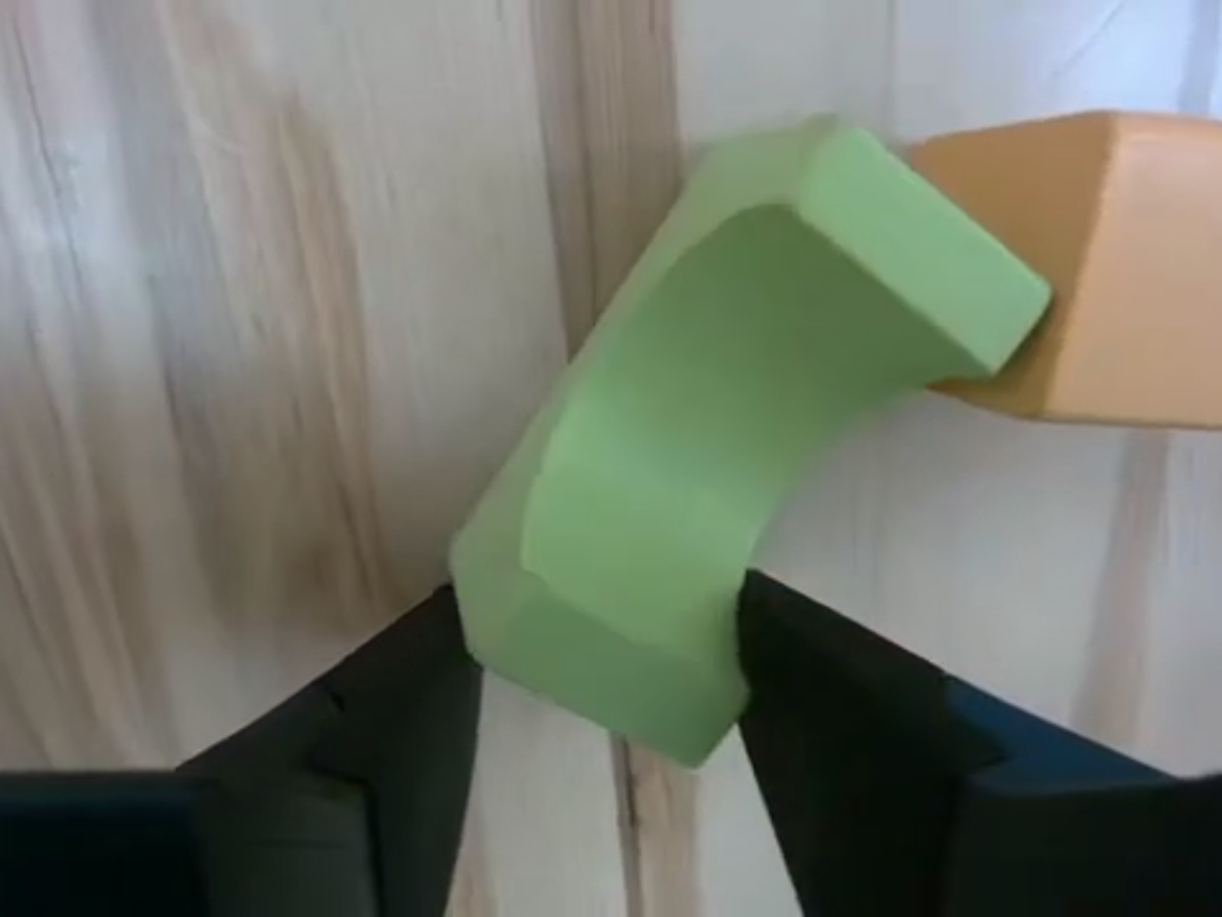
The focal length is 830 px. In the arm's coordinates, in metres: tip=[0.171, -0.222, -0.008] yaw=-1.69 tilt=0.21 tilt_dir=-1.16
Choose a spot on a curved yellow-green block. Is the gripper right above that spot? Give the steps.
Curved yellow-green block: pixel (721, 485)
Going straight down, the gripper lands at: (598, 610)
Error right in the picture ≈ 0.009 m
Error up in the picture ≈ 0.021 m
Picture right, in the arm's axes = (cos(yaw), sin(yaw)) = (cos(-1.69), sin(-1.69)) = (-0.119, -0.993)
Picture up, in the arm's axes = (-sin(yaw), cos(yaw)) = (0.993, -0.119)
Move = error right * picture right + error up * picture up = 0.009 * (-0.119, -0.993) + 0.021 * (0.993, -0.119) = (0.020, -0.011) m
Target = tip + move = (0.171, -0.222) + (0.020, -0.011) = (0.191, -0.233) m
Distance to move = sqrt(0.020^2 + (-0.011)^2) = 0.023 m
Lined up (within 0.02 m)? 0.023 >= 0.02, so no
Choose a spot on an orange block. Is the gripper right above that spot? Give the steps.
Orange block: pixel (1139, 268)
Going straight down, the gripper lands at: (598, 610)
Error right in the picture ≈ 0.043 m
Error up in the picture ≈ 0.044 m
Picture right, in the arm's axes = (cos(yaw), sin(yaw)) = (cos(-1.69), sin(-1.69)) = (-0.119, -0.993)
Picture up, in the arm's axes = (-sin(yaw), cos(yaw)) = (0.993, -0.119)
Move = error right * picture right + error up * picture up = 0.043 * (-0.119, -0.993) + 0.044 * (0.993, -0.119) = (0.039, -0.048) m
Target = tip + move = (0.171, -0.222) + (0.039, -0.048) = (0.210, -0.270) m
Distance to move = sqrt(0.039^2 + (-0.048)^2) = 0.062 m
Lined up (within 0.02 m)? 0.062 >= 0.02, so no
